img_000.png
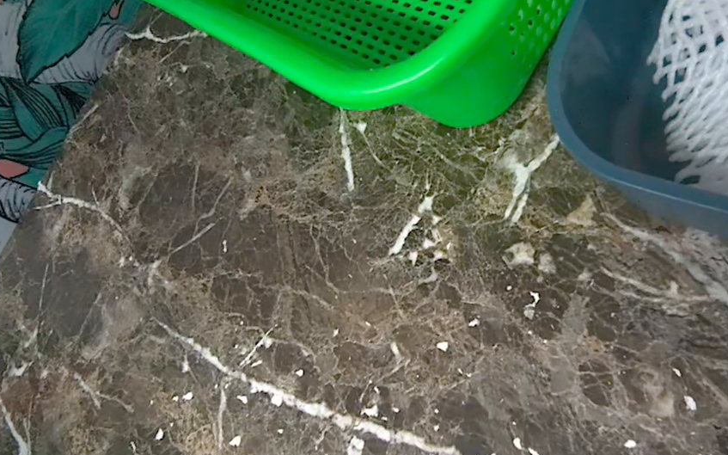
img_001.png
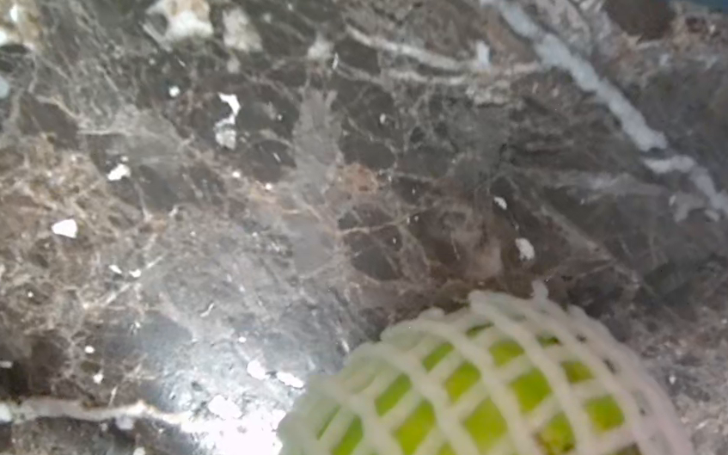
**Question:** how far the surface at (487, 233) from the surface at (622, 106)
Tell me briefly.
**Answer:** 4 cm or so.

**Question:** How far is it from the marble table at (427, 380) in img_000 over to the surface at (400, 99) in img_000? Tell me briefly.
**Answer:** approx 13 cm

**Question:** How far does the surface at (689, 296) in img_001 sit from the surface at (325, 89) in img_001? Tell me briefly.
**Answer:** They're about 10 cm apart.

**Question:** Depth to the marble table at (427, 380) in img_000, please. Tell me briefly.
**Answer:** Its depth is about 29 cm.

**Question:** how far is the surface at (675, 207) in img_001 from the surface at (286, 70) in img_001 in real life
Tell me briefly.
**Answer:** Roughly 10 cm in a straight line.

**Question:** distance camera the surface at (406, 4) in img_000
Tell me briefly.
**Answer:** Roughly 38 cm from the viewpoint.

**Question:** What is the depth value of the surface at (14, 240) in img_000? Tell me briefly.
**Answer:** 59 cm or so.

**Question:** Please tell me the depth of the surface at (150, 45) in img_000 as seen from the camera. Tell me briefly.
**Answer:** It's 57 cm away.

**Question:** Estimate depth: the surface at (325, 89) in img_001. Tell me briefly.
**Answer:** Approximately 15 cm.

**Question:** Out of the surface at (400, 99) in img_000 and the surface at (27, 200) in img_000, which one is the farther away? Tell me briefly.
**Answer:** The surface at (27, 200) in img_000 is deeper.

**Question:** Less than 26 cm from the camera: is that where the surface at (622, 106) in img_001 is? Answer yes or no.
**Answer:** Yes.

